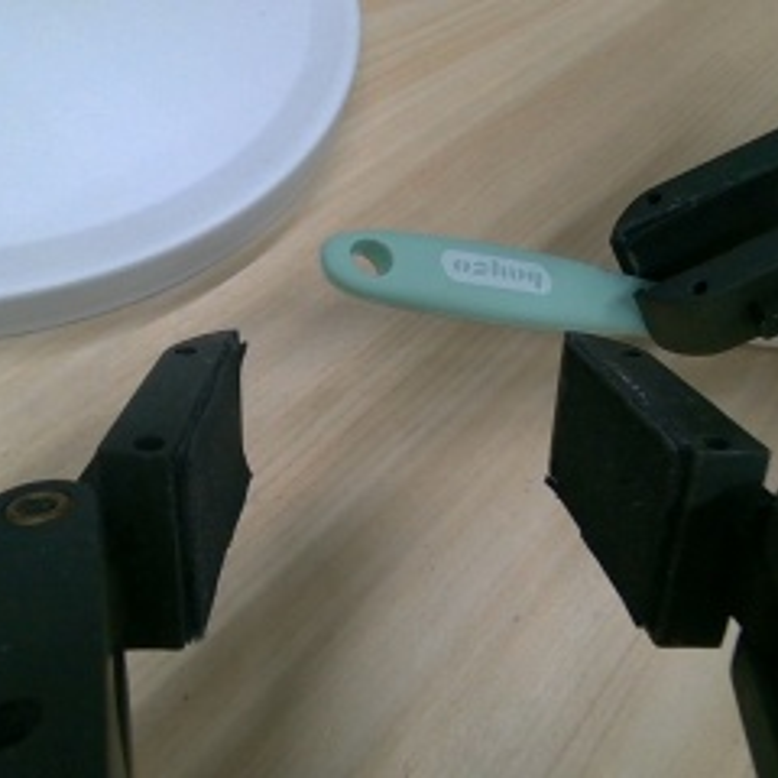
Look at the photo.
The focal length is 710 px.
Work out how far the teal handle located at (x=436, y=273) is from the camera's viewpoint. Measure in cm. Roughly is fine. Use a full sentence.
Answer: The teal handle located at (x=436, y=273) has a depth from the camera of 13 centimetres.
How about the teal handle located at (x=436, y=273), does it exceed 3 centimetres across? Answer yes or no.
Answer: No.
